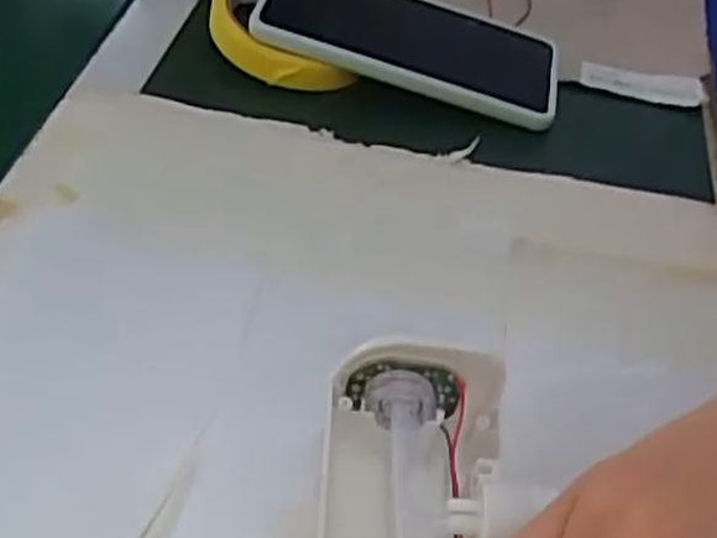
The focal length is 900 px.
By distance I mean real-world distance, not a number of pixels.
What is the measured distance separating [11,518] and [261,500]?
0.082 metres

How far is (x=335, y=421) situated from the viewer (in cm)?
31.5

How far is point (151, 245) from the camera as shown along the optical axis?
38.5 centimetres

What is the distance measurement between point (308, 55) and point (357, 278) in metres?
0.146

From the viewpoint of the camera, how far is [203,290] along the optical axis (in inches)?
14.70

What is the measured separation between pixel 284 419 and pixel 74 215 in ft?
0.448

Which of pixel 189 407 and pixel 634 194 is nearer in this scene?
pixel 189 407

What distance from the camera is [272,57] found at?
1.564 feet

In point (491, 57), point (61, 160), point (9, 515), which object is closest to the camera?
point (9, 515)

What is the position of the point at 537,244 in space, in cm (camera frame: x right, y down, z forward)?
(8.3, -1.1, 42.1)

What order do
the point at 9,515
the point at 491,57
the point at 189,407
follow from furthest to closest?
the point at 491,57, the point at 189,407, the point at 9,515

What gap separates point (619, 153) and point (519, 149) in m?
0.052

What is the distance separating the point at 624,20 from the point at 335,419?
20.83 inches

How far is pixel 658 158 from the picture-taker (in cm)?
46.6

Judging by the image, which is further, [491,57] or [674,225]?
[491,57]

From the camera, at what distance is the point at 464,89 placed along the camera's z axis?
18.82 inches

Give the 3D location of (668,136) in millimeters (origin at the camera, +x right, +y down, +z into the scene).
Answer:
(166, -70, 485)

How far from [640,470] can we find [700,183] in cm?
26.2

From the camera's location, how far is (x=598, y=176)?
0.456 m

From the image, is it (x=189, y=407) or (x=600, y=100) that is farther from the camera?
(x=600, y=100)

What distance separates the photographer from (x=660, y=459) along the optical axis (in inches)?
9.11

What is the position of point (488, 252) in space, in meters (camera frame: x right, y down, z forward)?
(0.060, -0.007, 0.413)

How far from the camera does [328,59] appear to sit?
1.568 ft
